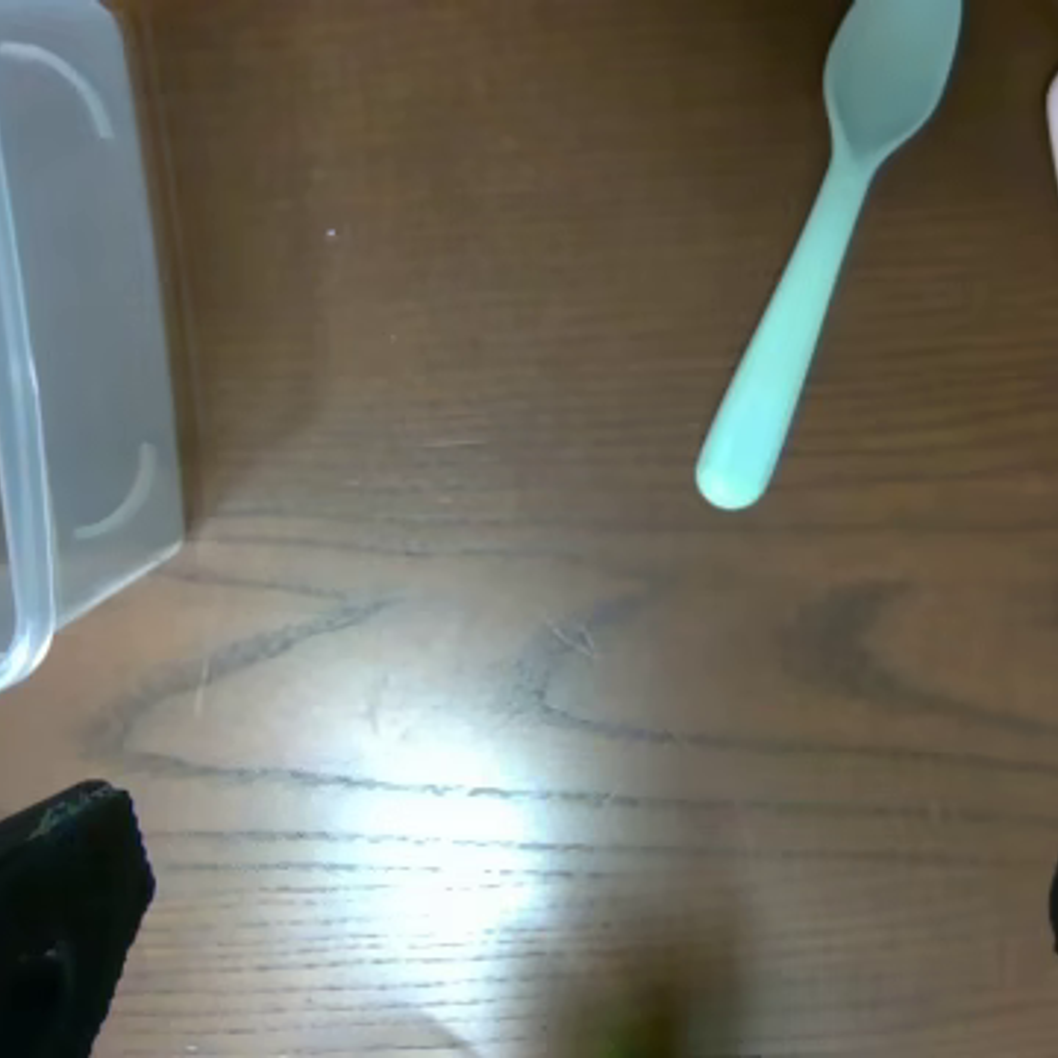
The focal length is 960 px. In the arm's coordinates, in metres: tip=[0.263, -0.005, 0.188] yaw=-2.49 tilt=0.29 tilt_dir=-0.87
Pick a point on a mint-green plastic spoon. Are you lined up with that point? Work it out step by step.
Mint-green plastic spoon: at (871, 83)
Going straight down, the gripper lands at: (598, 549)
Gap right in the picture: about 0.075 m
Gap up in the picture: about 0.133 m
Picture right, in the arm's axes = (cos(yaw), sin(yaw)) = (cos(-2.49), sin(-2.49)) = (-0.795, -0.606)
Picture up, in the arm's axes = (-sin(yaw), cos(yaw)) = (0.606, -0.795)
Move = gap right * picture right + gap up * picture up = 0.075 * (-0.795, -0.606) + 0.133 * (0.606, -0.795) = (0.021, -0.151) m
Target = tip + move = (0.263, -0.005) + (0.021, -0.151) = (0.284, -0.156) m
Length of the move = sqrt(0.021^2 + (-0.151)^2) = 0.152 m
Lined up (within 0.02 m)? 0.152 >= 0.02, so no
